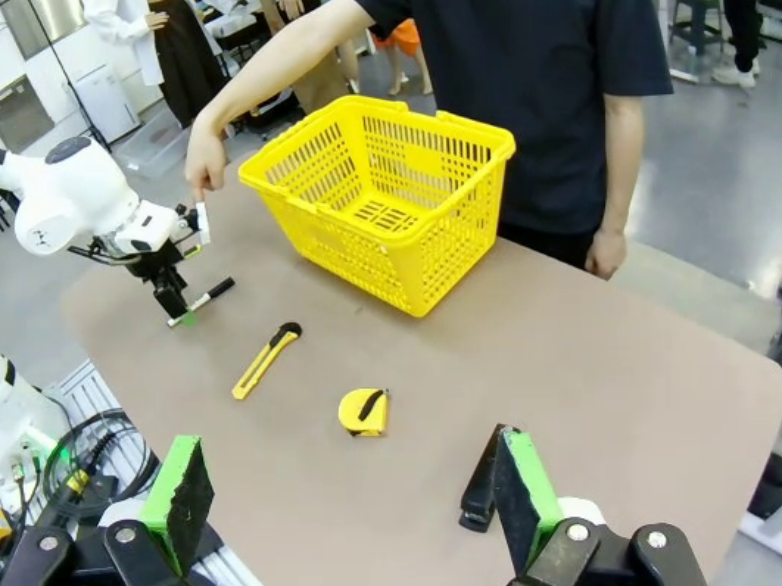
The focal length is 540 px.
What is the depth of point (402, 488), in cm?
58.0
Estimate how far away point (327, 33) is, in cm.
81.8
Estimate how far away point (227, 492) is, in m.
0.63
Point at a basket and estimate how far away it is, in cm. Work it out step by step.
Pixel: (383, 192)
Endpoints: (289, 131), (493, 242)
Apparent size = √((493 − 289)² + (242 − 131)²) = 232 px
True size ≈ 36.9 cm
Distance = focal length × true size ÷ apparent size = 540 × 36.9 ÷ 232 = 85.9 cm
